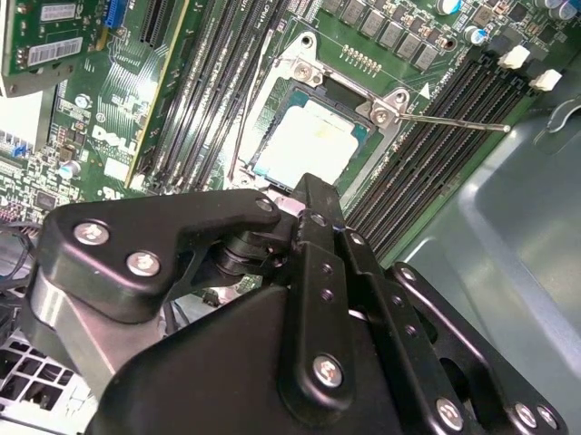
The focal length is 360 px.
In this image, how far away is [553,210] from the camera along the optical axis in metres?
0.158

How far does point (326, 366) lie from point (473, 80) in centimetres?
17.3

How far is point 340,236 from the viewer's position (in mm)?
136

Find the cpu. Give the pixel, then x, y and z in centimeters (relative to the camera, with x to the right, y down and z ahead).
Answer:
[307,141], at (1.0, -4.0, 19.5)

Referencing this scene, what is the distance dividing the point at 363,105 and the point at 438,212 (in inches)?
3.35

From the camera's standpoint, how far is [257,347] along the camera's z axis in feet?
0.231

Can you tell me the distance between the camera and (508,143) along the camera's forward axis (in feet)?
0.649

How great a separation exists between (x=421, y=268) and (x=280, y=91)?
0.438 feet

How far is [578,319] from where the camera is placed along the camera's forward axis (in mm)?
129

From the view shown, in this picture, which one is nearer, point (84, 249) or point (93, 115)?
point (84, 249)

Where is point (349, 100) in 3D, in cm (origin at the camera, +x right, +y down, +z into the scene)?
(3.2, -6.0, 18.9)

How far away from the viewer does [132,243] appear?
7.5cm

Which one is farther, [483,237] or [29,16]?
[483,237]

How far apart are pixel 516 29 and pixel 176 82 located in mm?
167

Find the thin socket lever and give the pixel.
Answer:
(453, 122)

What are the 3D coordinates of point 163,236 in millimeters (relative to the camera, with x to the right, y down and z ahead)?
(-28, 5, 81)

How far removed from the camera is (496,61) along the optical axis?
0.169 meters

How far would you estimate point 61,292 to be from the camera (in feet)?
0.226

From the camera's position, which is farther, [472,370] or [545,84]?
[545,84]
